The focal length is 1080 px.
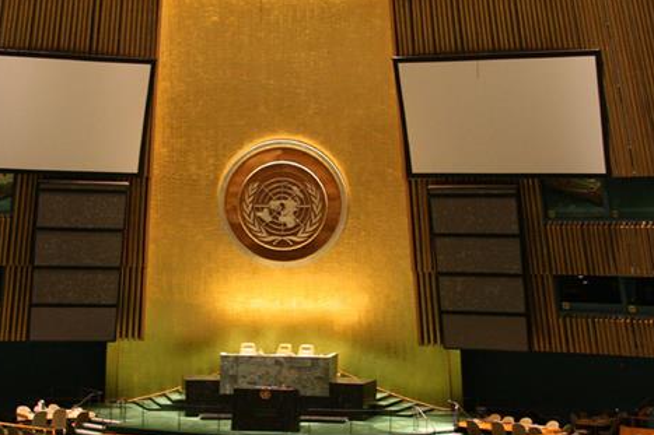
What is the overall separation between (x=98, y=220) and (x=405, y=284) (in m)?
7.37

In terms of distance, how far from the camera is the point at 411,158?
64.6ft

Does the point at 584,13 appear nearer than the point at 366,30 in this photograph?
Yes

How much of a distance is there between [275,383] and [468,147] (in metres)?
6.69

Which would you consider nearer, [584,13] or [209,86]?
[584,13]

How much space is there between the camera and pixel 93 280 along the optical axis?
66.7ft

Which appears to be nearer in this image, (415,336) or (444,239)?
(444,239)

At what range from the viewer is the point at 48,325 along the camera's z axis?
20162mm

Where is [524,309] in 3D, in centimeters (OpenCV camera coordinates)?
(360, 169, 1990)

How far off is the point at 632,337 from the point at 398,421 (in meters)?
5.18

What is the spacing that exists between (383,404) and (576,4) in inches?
373

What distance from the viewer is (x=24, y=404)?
2381 cm

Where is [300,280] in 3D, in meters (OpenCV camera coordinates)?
(-0.61, 1.43, 24.57)

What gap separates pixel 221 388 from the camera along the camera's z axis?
22.5 meters

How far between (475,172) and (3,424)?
959 cm

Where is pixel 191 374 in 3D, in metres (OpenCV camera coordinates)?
(-3.08, 3.56, 24.37)

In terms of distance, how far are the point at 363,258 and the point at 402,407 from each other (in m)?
3.44

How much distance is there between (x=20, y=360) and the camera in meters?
24.0

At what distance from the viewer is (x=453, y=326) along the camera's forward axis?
2027 cm

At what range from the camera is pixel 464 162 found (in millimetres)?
19459

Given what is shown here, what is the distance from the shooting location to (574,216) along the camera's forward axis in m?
20.2
